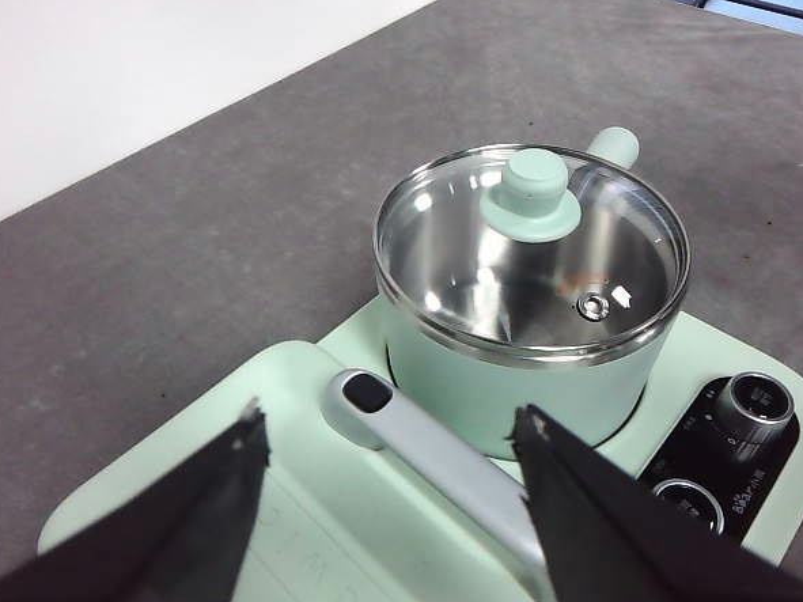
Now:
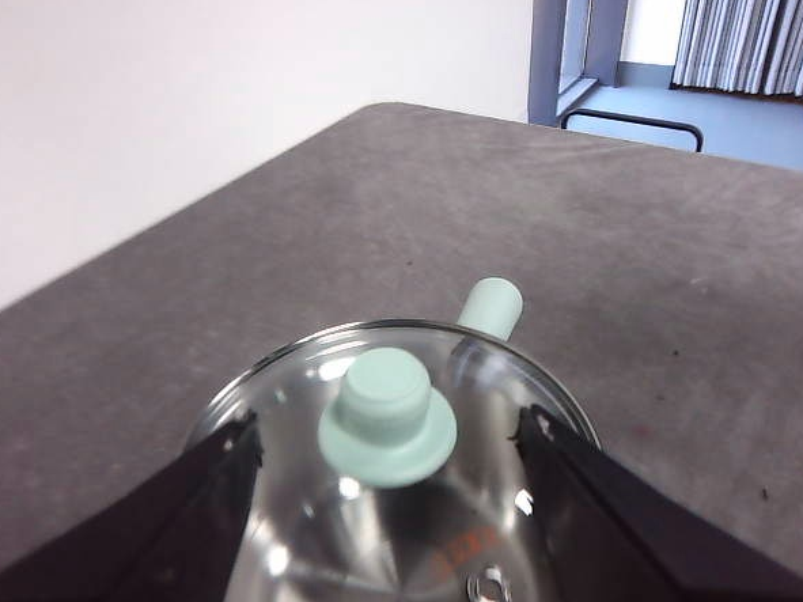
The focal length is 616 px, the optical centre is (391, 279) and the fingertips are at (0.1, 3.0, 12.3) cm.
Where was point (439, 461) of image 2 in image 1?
[566, 231]
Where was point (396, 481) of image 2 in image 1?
[532, 238]
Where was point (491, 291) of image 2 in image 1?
[613, 137]
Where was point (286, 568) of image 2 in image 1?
[435, 308]
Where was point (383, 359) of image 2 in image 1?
[536, 154]
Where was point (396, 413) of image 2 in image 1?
[541, 190]
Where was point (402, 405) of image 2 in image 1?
[547, 185]
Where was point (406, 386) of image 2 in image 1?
[552, 172]
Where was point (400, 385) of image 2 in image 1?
[547, 171]
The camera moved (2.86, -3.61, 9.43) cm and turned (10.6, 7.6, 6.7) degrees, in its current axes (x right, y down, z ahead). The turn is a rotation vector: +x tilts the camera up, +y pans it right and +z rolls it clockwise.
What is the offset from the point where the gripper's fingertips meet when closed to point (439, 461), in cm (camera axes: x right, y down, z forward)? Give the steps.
Match in image 1: (566, 231)
Lens distortion: small
Without the rotation = (566, 231) rotated by (-10.6, -7.6, -6.7) degrees = (480, 330)
Disparity in y = 330 - 461 = -131 px
Pixels from centre = 330 - 279 = 51 px
Depth = (focal length × move down - pixels from centre × move ahead) / disparity = (616 × (-3.61) - 51 × 9.43) / (-131) = (-2223.76 - 480.93) / (-131) = -2704.69 / (-131) = 20.6 cm
Right of the camera = (x - centre x) × depth / focal length = (439 - 391) × 20.6 / 616 = 1.6 cm
Down from the camera = (y - centre y) × depth / focal length = (461 - 279) × 20.6 / 616 = 6.1 cm
Offset = (right, down, depth) - fingertips = (1.6, 6.1, 20.6) - (0.1, 3.0, 12.3) = (1.5, 3.1, 8.3) cm
If I closed now, would that point be between the fingertips? no
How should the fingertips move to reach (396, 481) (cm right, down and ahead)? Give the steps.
Match in image 1: (532, 238)
Lens distortion: small
Without the rotation = (532, 238) rotated by (-10.6, -7.6, -6.7) degrees = (449, 341)
Disparity in y = 341 - 481 = -140 px
Pixels from centre = 341 - 279 = 62 px
Depth = (focal length × move down - pixels from centre × move ahead) / disparity = (616 × (-3.61) - 62 × 9.43) / (-140) = (-2223.76 - 584.66) / (-140) = -2808.42 / (-140) = 20.1 cm
Right of the camera = (x - centre x) × depth / focal length = (396 - 391) × 20.1 / 616 = 0.2 cm
Down from the camera = (y - centre y) × depth / focal length = (481 - 279) × 20.1 / 616 = 6.6 cm
Offset = (right, down, depth) - fingertips = (0.2, 6.6, 20.1) - (0.1, 3.0, 12.3) = (0.1, 3.6, 7.8) cm
If I closed now, would that point be between the fingertips? no
